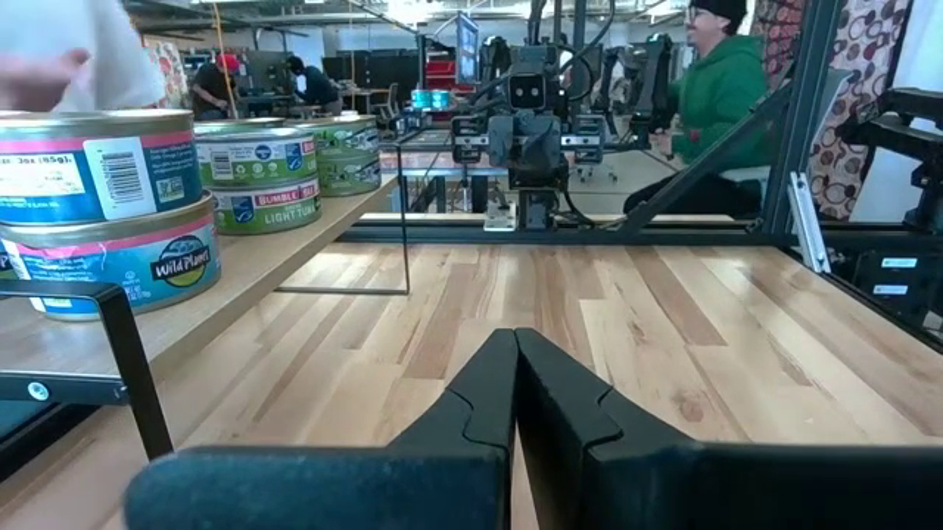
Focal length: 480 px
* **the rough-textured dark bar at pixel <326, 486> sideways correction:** left by 21 mm
